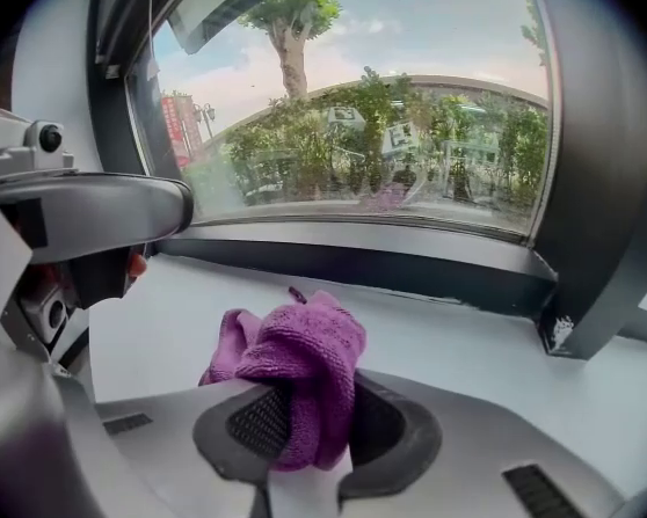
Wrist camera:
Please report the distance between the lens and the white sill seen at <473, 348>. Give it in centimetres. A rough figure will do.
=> 11 centimeters
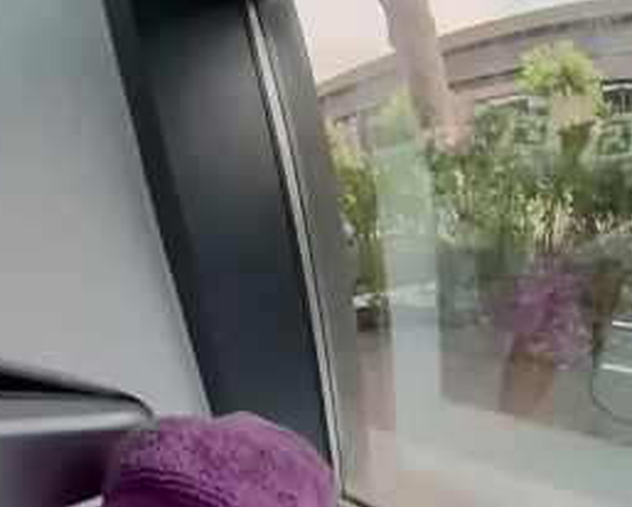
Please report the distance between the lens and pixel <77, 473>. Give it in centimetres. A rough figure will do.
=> 7 centimeters
